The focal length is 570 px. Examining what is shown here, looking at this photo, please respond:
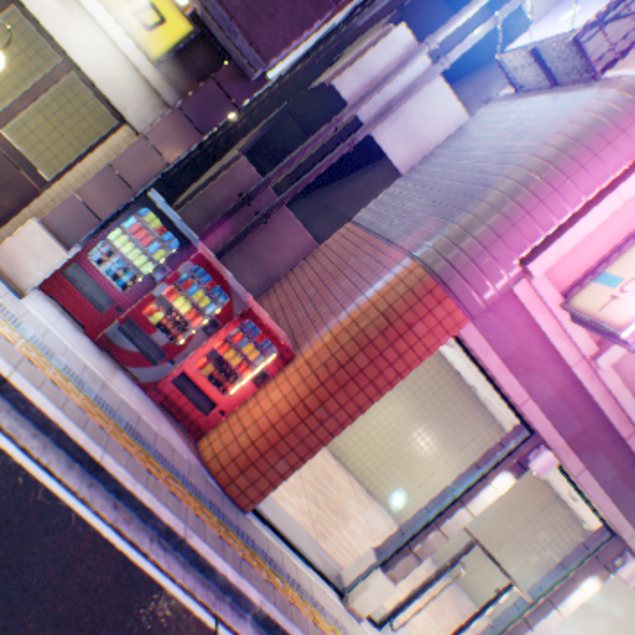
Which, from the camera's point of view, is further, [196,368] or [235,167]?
[235,167]

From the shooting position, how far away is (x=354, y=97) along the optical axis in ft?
40.5

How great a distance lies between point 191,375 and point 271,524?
272 cm

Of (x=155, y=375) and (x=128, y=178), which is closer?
(x=128, y=178)

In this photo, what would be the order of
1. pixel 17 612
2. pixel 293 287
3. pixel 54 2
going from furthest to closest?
pixel 293 287, pixel 54 2, pixel 17 612

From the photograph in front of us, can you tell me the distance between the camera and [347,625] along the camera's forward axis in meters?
9.59

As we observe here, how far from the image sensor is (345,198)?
1511 centimetres

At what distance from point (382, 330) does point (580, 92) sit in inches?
216

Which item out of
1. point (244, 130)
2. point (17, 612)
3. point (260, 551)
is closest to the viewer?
point (17, 612)

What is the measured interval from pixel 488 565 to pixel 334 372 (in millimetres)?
14324

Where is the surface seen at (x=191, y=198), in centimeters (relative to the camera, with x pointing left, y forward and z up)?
(292, 1299, 280)

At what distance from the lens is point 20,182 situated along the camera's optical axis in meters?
7.38

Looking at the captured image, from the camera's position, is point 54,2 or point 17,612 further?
point 54,2

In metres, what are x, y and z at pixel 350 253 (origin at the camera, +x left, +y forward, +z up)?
(-0.66, 11.28, 1.31)

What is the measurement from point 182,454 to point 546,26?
33.8 ft

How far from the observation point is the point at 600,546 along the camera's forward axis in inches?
435

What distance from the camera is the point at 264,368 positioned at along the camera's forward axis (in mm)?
9168

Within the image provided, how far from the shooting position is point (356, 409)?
8.94 meters

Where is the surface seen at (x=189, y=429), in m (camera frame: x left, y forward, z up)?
(2.02, 9.37, -1.71)

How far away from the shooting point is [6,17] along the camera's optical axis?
916cm

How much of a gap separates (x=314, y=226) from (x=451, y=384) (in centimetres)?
666

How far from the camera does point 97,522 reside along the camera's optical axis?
6.31m

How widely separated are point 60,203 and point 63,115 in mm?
3378
